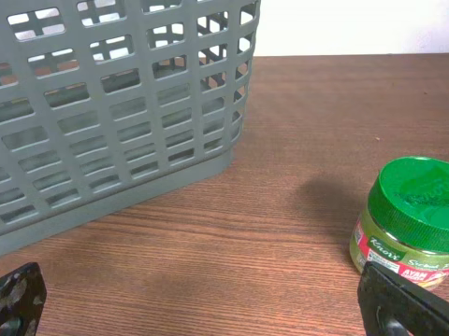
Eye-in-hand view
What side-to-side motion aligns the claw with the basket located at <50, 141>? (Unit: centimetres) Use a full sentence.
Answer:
The lateral shift required before the jaws line up with the basket is 11.1cm left.
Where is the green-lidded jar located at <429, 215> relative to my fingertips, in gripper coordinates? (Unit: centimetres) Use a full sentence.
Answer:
In the gripper's own frame, the offset from the fingertips to the green-lidded jar located at <429, 215> is 13.5cm right, 3.0cm down and 8.1cm forward.
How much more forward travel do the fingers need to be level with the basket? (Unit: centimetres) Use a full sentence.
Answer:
The fingertips would draw level with the basket after a forward move of 13.2cm.
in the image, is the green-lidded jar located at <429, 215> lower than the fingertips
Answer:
No.
